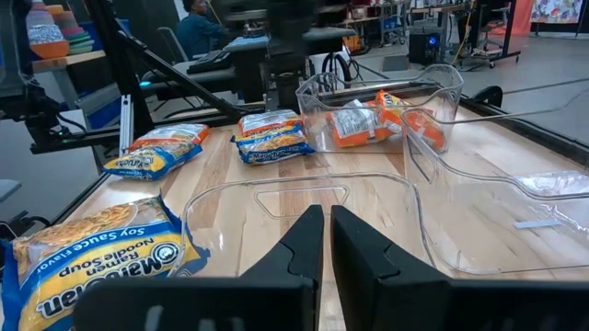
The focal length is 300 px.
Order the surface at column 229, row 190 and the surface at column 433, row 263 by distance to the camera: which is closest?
the surface at column 433, row 263

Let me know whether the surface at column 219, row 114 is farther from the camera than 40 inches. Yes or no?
no

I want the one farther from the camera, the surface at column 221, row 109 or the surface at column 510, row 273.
the surface at column 221, row 109

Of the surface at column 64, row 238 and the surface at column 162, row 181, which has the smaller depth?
the surface at column 64, row 238

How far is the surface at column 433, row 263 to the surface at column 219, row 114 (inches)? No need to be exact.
26 inches

